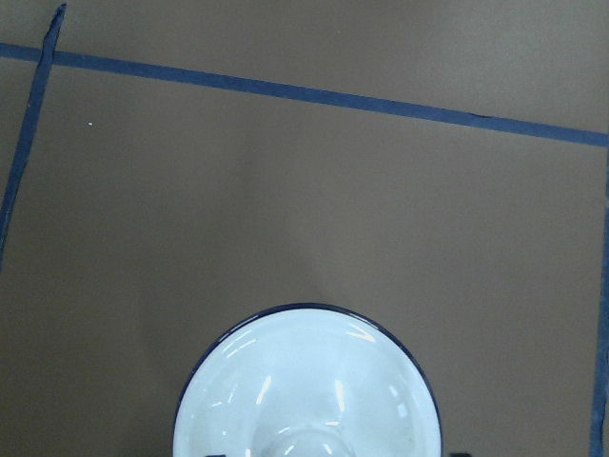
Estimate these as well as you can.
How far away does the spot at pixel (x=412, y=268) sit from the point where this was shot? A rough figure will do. 11 inches.
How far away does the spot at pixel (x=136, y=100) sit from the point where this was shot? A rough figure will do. 12 inches.
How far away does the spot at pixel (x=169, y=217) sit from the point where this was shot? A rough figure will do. 11 inches.
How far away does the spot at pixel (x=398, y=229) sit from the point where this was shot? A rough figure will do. 12 inches.
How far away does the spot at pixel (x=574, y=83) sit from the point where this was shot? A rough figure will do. 12 inches.
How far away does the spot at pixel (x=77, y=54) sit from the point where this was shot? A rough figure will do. 12 inches.
